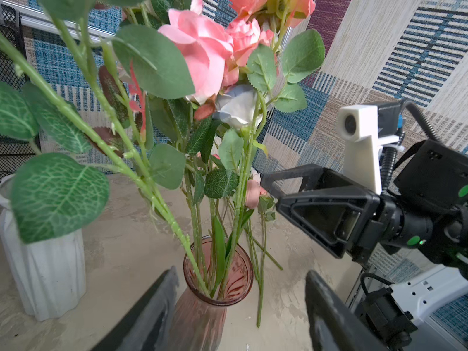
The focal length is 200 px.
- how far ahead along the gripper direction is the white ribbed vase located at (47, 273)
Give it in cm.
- 13.0 centimeters or so.
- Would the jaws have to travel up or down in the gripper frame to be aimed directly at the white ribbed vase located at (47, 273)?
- Move down.
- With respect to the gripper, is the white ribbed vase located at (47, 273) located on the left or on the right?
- The answer is left.
